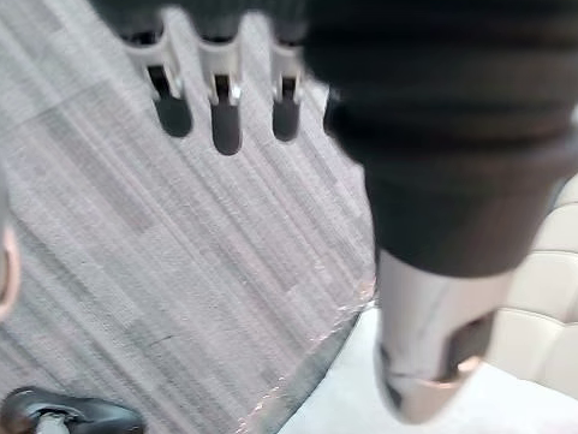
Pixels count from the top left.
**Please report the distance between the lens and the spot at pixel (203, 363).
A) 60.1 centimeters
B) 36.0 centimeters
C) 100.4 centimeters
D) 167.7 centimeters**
A) 60.1 centimeters

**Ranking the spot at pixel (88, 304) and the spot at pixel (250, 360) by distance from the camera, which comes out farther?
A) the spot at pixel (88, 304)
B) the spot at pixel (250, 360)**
B) the spot at pixel (250, 360)

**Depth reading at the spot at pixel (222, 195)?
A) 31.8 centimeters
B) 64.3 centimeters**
B) 64.3 centimeters

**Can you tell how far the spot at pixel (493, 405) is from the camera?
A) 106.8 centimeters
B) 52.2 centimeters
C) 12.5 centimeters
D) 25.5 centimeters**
B) 52.2 centimeters

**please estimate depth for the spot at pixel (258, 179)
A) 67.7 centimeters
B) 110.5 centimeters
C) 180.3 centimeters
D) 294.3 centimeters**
A) 67.7 centimeters

